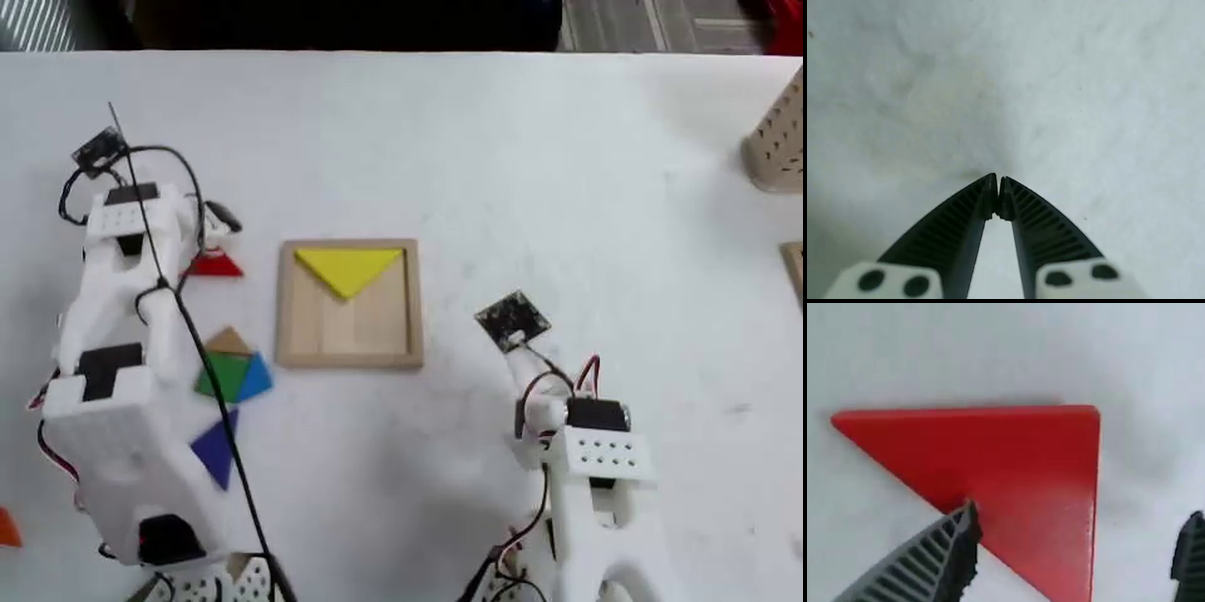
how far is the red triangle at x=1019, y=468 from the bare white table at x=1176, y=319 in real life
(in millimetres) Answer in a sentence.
The 3D distance between the bare white table at x=1176, y=319 and the red triangle at x=1019, y=468 comes to 65 millimeters.
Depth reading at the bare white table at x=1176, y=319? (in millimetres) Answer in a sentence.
The bare white table at x=1176, y=319 has a depth from the camera of 134 millimeters.
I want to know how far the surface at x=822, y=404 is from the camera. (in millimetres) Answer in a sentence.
The depth of the surface at x=822, y=404 is 123 millimeters.
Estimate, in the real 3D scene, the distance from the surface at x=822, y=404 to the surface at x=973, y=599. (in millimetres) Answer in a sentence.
The surface at x=822, y=404 and the surface at x=973, y=599 sit about 77 millimeters from each other.
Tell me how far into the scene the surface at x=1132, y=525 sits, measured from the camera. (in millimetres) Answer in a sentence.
The camera sees the surface at x=1132, y=525 at a depth of 150 millimeters.
